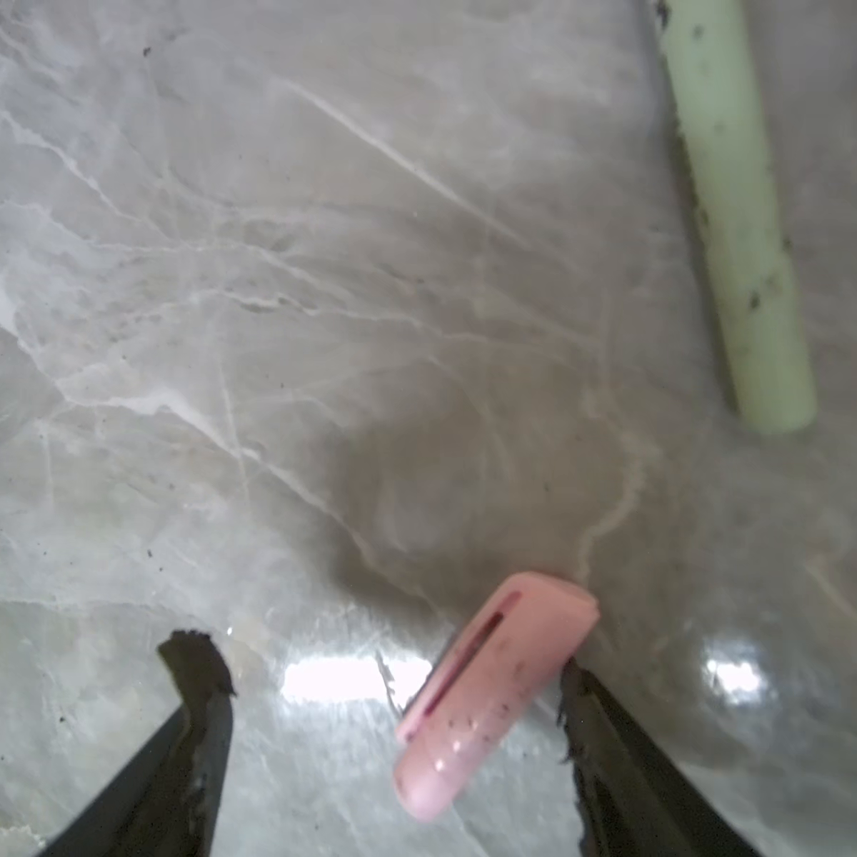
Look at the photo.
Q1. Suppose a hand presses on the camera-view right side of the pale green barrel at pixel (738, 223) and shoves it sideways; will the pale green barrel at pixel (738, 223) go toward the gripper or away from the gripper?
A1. Toward the gripper

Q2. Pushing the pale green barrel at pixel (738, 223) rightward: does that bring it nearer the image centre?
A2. No

